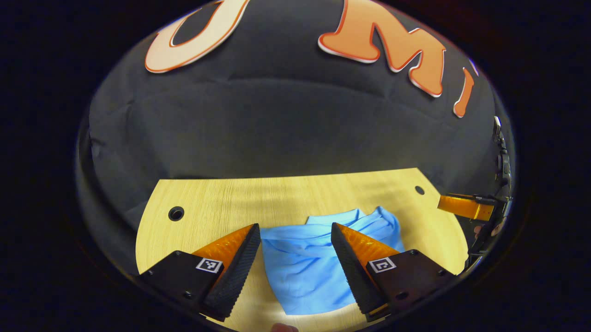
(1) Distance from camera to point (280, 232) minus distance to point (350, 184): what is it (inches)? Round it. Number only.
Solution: -6
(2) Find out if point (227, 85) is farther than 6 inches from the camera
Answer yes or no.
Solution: yes
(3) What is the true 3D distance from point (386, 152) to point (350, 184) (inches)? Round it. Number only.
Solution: 7
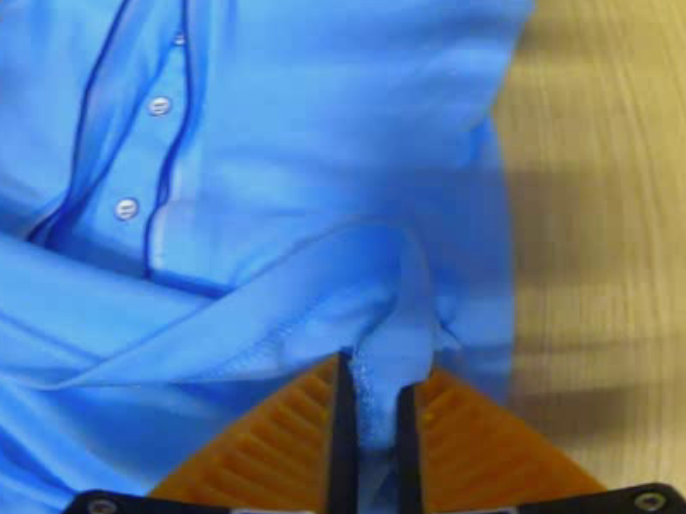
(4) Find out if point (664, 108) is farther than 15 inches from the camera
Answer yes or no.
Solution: no
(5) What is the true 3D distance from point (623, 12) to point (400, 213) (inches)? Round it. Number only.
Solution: 5
